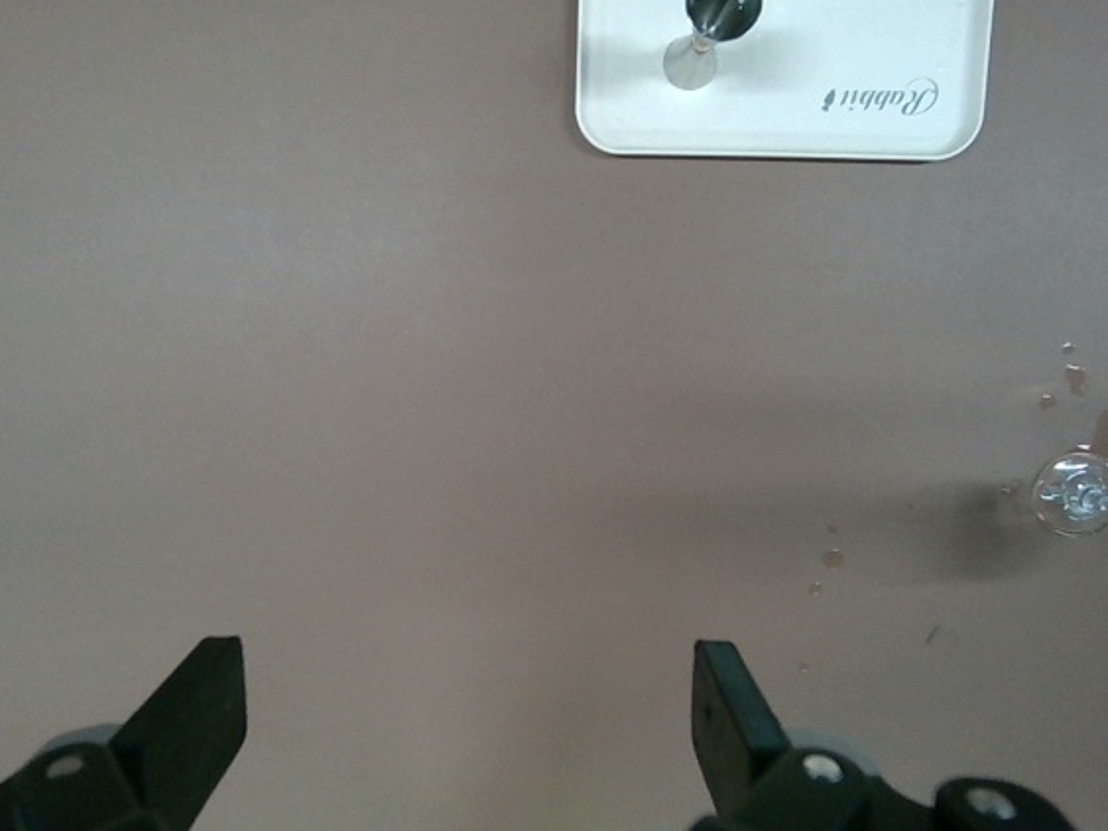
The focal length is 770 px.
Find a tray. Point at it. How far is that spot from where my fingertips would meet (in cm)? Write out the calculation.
Where the fingertips would meet: pixel (468, 686), depth ≈ 16.4 cm
Tray: pixel (862, 36), depth ≈ 57.4 cm
Ahead = object depth − fingertip depth = 57.4 − 16.4 = 41.0 cm
Right of the fingertips ≈ 27.4 cm
Down from the fingertips ≈ -33.7 cm
Straight-line distance = √(ahead² + right² + down²) = √(41.0² + 27.4² + (-33.7)²) = 59.7 cm
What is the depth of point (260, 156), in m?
0.598
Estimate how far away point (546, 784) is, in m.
0.655
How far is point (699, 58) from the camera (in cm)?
57.4
